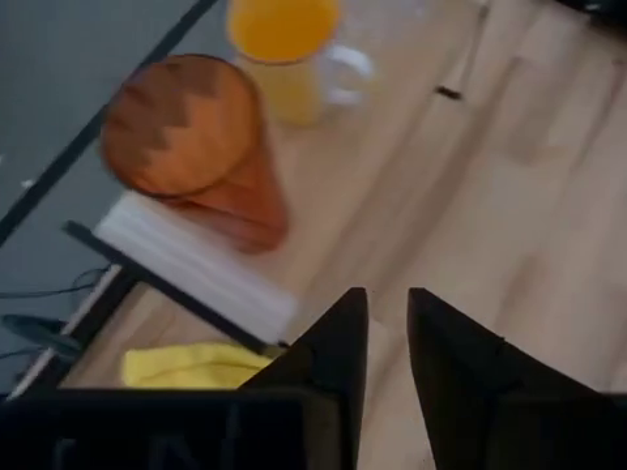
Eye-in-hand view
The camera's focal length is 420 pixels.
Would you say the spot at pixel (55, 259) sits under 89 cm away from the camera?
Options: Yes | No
No
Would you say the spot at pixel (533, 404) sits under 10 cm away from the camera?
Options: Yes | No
Yes
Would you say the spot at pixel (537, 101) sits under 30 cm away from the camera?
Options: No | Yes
No
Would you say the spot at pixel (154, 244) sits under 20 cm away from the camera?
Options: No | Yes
No
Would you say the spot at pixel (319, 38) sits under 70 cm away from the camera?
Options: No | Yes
Yes
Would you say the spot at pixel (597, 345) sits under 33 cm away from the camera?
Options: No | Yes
No
